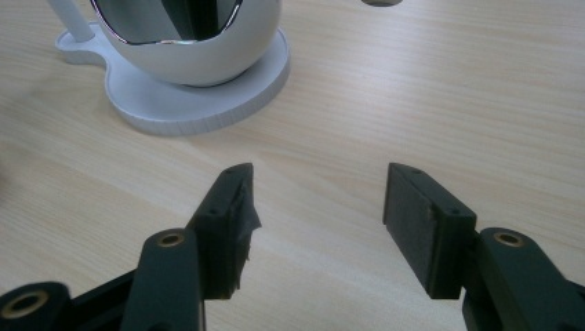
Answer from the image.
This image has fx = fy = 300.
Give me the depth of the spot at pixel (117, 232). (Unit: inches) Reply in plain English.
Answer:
The camera depth at the spot at pixel (117, 232) is 7.4 inches.
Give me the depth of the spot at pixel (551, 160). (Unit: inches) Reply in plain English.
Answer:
The camera depth at the spot at pixel (551, 160) is 7.4 inches.
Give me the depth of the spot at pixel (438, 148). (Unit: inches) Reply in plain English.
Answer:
The camera depth at the spot at pixel (438, 148) is 7.9 inches.
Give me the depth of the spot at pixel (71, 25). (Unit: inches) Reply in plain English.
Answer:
The camera depth at the spot at pixel (71, 25) is 11.7 inches.
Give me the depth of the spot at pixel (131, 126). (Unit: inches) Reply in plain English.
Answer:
The camera depth at the spot at pixel (131, 126) is 9.6 inches.
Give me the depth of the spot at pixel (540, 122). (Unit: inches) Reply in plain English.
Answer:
The camera depth at the spot at pixel (540, 122) is 8.1 inches.
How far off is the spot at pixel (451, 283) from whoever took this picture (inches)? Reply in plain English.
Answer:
The camera sees the spot at pixel (451, 283) at a depth of 2.9 inches.
